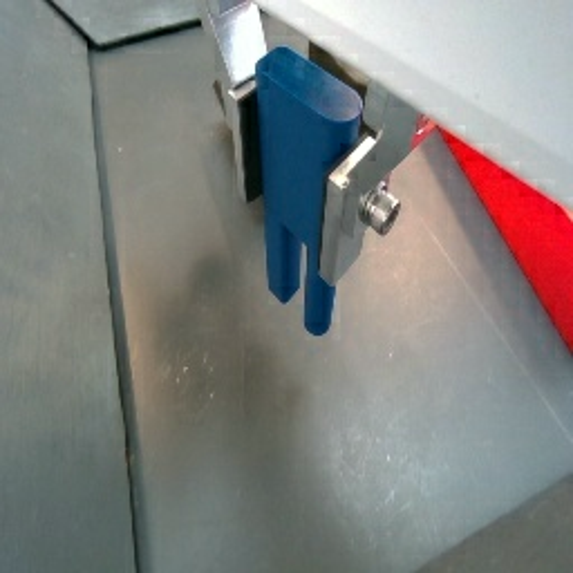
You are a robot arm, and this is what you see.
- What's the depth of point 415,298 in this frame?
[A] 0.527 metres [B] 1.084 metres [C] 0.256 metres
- C
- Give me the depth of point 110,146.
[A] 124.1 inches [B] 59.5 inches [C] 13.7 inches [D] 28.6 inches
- C
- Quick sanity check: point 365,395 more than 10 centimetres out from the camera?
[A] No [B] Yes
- B
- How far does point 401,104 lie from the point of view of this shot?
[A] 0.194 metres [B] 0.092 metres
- B
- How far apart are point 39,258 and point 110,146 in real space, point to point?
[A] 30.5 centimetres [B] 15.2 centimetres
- B
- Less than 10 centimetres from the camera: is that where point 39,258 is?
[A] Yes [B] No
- B
